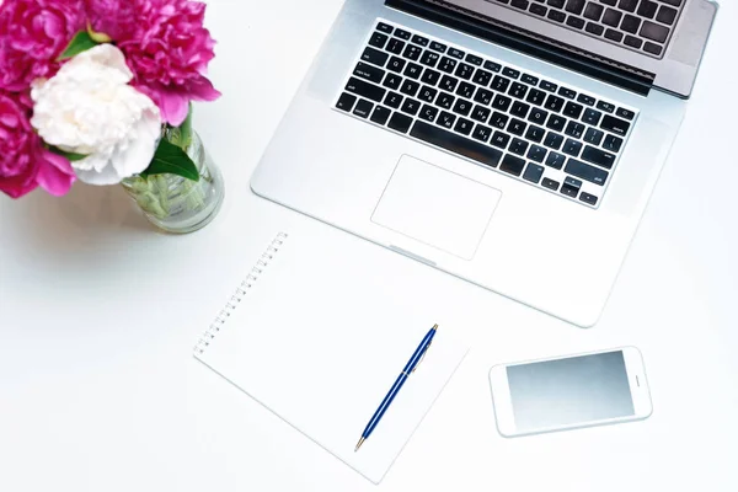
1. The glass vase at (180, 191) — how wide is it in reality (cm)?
8.1
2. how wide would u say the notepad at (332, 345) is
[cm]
20.4
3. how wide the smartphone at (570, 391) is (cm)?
6.5
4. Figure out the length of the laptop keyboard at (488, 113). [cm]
25.9
